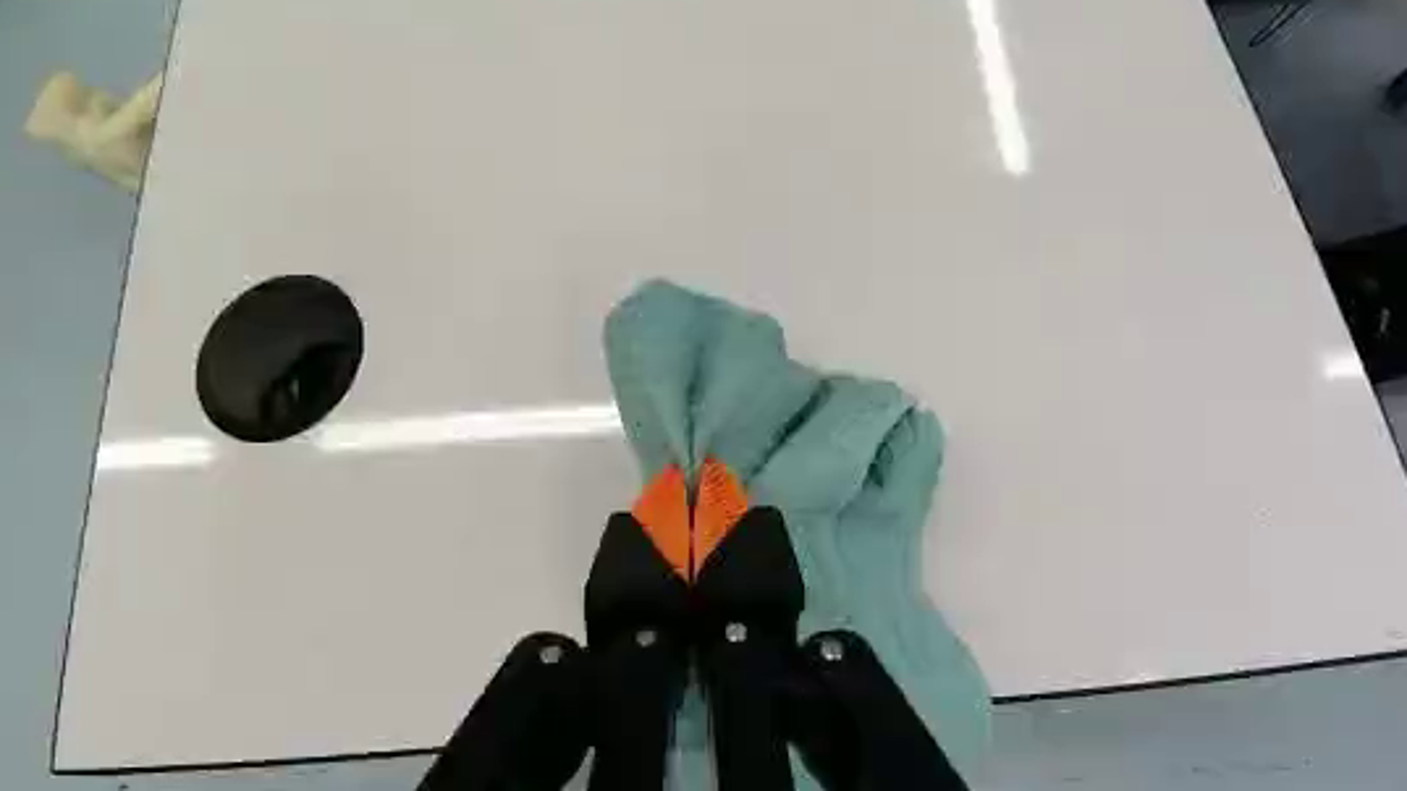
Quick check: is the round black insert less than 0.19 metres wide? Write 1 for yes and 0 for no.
1

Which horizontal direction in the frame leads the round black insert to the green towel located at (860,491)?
right

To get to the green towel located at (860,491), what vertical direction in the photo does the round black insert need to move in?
down

